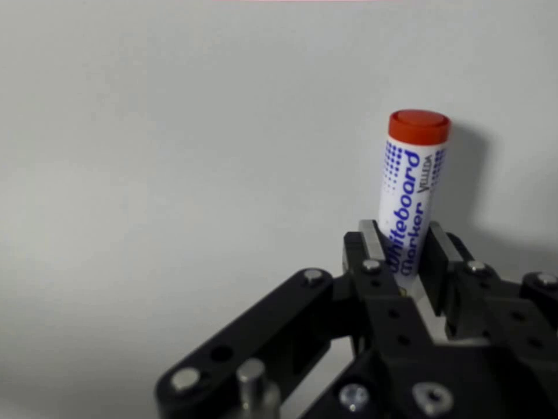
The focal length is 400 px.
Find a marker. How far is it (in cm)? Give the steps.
Pixel: (410, 192)
Opposite edges: (380, 194), (431, 201)
Span in the image = sqrt((431 - 380)**2 + (201 - 194)**2) = 51 px
Actual span ~ 1.8 cm
Distance from the camera = focal length * actual span / span in the image = 400 * 1.8 / 51 = 14.1 cm
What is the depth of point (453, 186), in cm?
17.4
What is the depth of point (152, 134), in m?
0.163
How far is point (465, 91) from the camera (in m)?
0.150
